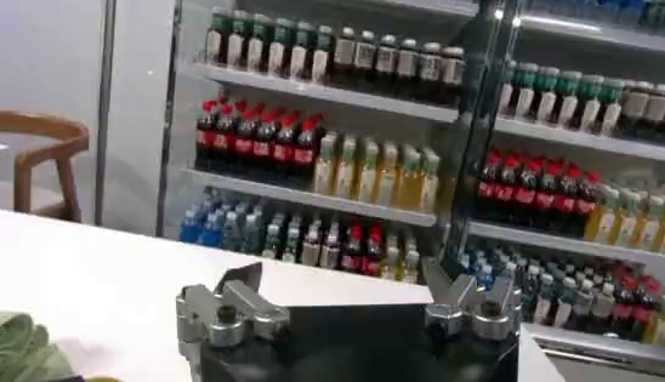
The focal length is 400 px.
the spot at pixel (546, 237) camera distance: 1.34 m
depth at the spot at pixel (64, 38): 1.91 m
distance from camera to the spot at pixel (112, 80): 1.93 m
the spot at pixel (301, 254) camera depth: 1.46 m
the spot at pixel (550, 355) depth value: 1.37 m
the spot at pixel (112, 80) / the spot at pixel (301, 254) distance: 1.31 m
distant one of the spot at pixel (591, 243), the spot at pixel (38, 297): The spot at pixel (591, 243)
